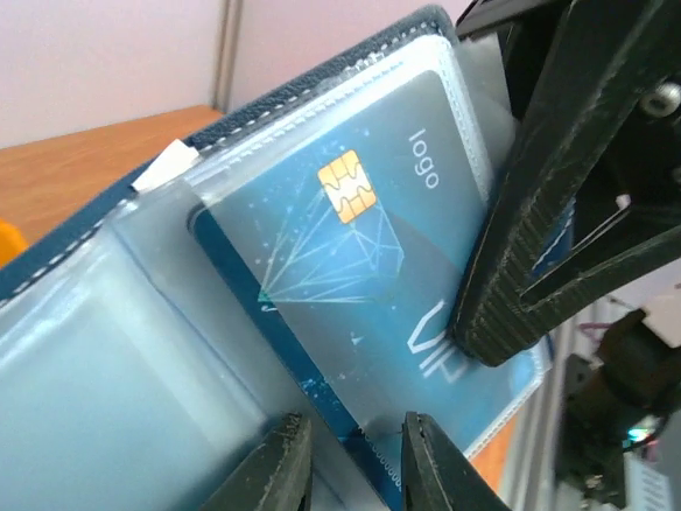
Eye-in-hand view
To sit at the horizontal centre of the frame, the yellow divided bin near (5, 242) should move right.
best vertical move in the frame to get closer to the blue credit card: up
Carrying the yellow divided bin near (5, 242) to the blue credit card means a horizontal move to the right in the frame.
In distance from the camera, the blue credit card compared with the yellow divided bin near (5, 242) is closer.
